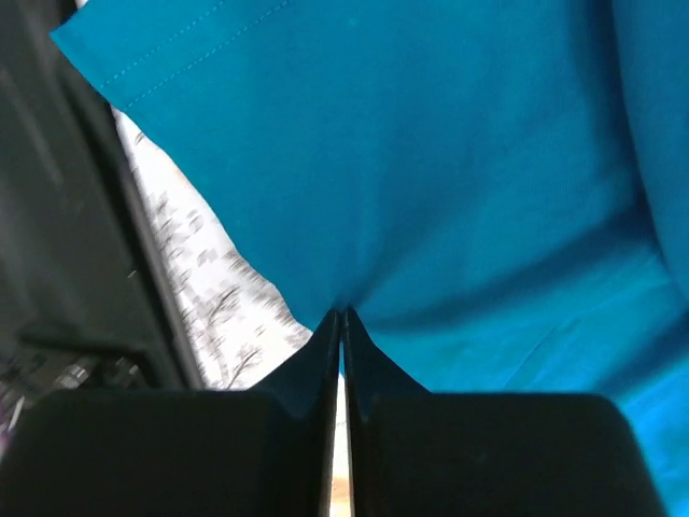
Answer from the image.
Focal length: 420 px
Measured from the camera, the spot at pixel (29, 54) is twelve centimetres away.
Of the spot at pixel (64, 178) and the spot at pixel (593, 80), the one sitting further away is the spot at pixel (64, 178).
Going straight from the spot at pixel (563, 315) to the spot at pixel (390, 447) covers twelve centimetres.
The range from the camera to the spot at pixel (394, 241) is thirteen centimetres.
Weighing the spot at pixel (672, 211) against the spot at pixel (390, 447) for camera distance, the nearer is the spot at pixel (390, 447).
